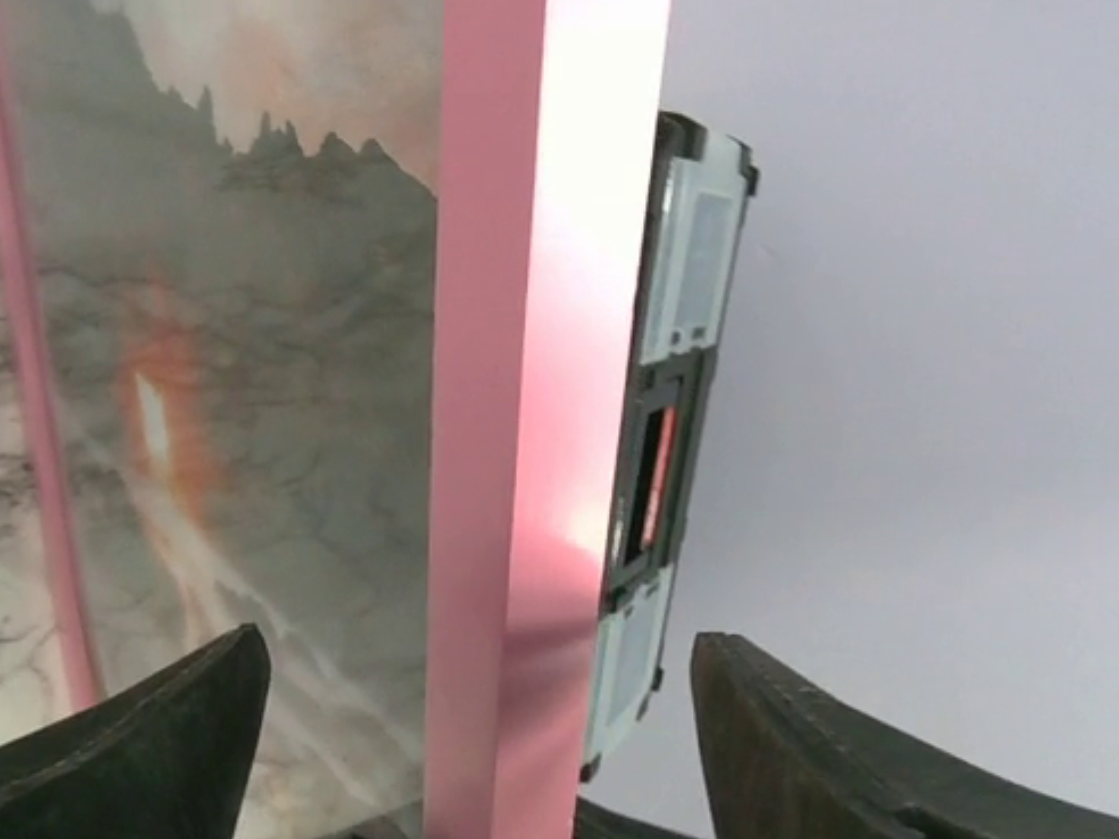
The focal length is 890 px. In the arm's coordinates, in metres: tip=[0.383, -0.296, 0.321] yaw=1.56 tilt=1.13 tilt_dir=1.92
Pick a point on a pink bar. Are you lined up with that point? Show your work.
Pink bar: at (553, 64)
Spot straight below the gripper: (484, 653)
Offset right in the image ≈ 0.010 m
Offset up in the image ≈ 0.086 m
Image right, in the arm's axes = (cos(yaw), sin(yaw)) = (cos(1.56), sin(1.56)) = (0.011, 1.000)
Image up, in the arm's axes = (-sin(yaw), cos(yaw)) = (-1.000, 0.011)
Move = offset right * image right + offset up * image up = 0.010 * (0.011, 1.000) + 0.086 * (-1.000, 0.011) = (-0.086, 0.011) m
Target = tip + move = (0.383, -0.296) + (-0.086, 0.011) = (0.297, -0.285) m
Length of the move = sqrt((-0.086)^2 + 0.011^2) = 0.087 m
Lined up (within 0.02 m)? 0.087 >= 0.02, so no
